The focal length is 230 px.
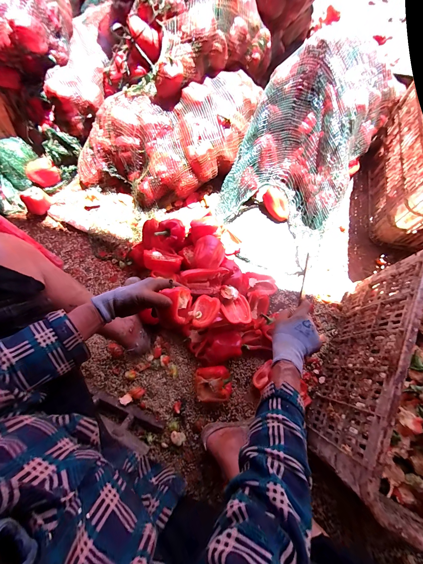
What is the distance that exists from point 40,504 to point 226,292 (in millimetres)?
504

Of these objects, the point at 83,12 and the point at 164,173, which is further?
the point at 83,12

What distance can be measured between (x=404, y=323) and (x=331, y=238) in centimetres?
45.1

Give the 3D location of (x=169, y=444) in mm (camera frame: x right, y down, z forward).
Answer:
(-112, 438, 619)

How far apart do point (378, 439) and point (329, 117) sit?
2.811ft

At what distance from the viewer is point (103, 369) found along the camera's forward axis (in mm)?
694

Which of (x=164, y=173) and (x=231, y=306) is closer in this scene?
(x=231, y=306)

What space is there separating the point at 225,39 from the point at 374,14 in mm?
1350

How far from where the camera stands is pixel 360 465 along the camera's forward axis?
0.375 m

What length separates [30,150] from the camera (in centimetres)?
90.6

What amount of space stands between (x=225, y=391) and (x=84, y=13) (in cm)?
149.4

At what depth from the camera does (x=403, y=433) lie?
0.473 metres

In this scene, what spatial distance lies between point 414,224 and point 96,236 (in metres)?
1.044

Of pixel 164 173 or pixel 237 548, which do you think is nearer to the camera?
pixel 237 548

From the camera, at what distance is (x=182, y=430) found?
63.0 centimetres

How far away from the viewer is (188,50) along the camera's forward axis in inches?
28.61

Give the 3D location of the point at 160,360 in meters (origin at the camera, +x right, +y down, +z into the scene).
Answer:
(-0.151, 0.233, 0.683)

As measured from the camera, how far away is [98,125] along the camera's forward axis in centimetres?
80.7

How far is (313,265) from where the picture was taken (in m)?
0.779

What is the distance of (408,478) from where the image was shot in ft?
1.546

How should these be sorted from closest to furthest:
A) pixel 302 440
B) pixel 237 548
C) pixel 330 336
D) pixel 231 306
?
pixel 237 548 < pixel 302 440 < pixel 231 306 < pixel 330 336

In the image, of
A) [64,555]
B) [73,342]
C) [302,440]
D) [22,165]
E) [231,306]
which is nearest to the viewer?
[64,555]

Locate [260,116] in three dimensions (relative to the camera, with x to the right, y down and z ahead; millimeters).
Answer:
(166, -560, 777)
